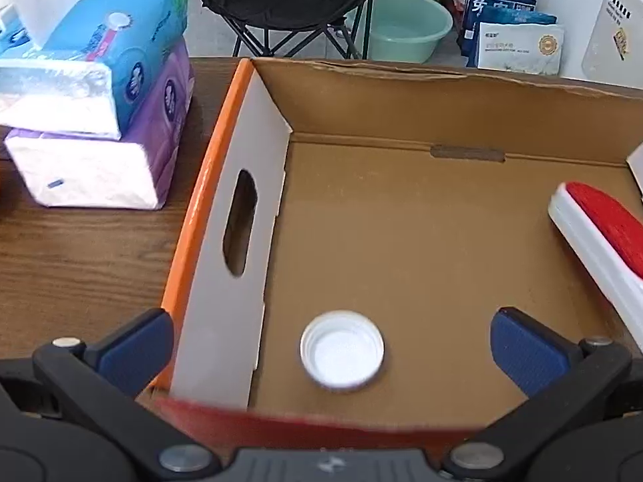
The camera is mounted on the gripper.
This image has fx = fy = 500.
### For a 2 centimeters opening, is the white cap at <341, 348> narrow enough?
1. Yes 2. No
2

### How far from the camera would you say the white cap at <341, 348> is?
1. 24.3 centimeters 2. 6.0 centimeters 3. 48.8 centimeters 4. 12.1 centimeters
1

